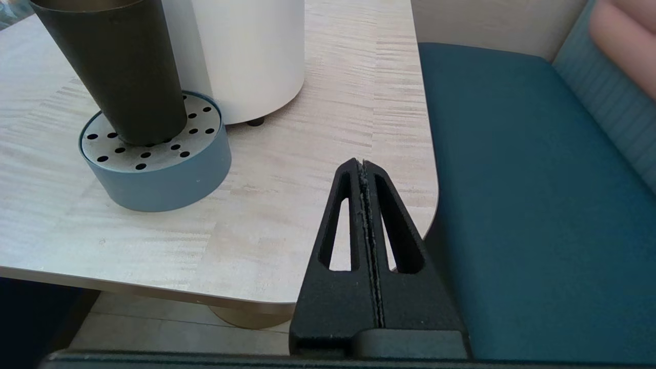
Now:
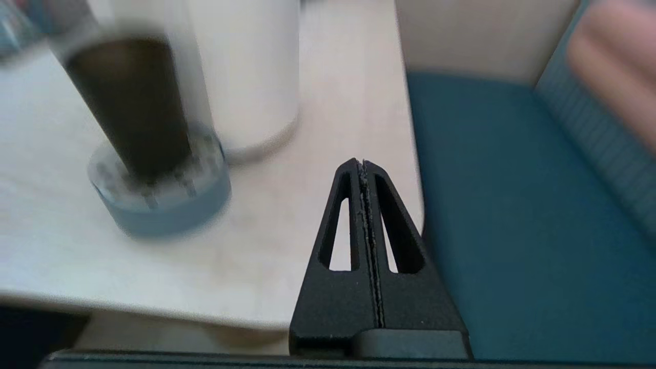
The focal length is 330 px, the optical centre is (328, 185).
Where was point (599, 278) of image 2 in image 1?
[619, 259]
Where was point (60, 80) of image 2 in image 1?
[54, 51]
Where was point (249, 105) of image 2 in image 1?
[250, 70]
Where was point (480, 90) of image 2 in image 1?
[494, 66]
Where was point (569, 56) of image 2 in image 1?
[591, 28]
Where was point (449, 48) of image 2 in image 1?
[462, 23]
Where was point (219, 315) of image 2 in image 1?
[218, 292]
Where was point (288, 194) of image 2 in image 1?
[293, 166]
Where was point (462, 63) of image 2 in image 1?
[475, 39]
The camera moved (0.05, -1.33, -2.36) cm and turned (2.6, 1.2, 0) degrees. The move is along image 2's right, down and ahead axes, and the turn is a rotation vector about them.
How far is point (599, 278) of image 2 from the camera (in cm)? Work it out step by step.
In image 1: (619, 259)
Lens distortion: small
Corrected for the turn = (619, 259) rotated by (-2.6, -1.2, 0) degrees = (610, 273)
Shift in x = 610 − 599 = 11 px
Pixels from centre = 610 − 328 = 282 px
Depth = (focal length × move right − pixels from centre × move ahead) ÷ shift = (330 × 0.05 − 282 × (-2.36)) ÷ 11 = (16.5 − (-665.52)) ÷ 11 = 682.02 ÷ 11 = 62.0 cm
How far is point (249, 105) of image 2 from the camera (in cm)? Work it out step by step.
In image 1: (250, 70)
Lens distortion: small
Corrected for the turn = (250, 70) rotated by (-2.6, -1.2, 0) degrees = (244, 86)
Shift in y = 86 − 105 = -19 px
Pixels from centre = 86 − 185 = -99 px
Depth = (focal length × move down − pixels from centre × move ahead) ÷ shift = (330 × (-1.33) − (-99) × (-2.36)) ÷ (-19) = (-438.9 − 233.64) ÷ (-19) = -672.54 ÷ (-19) = 35.4 cm
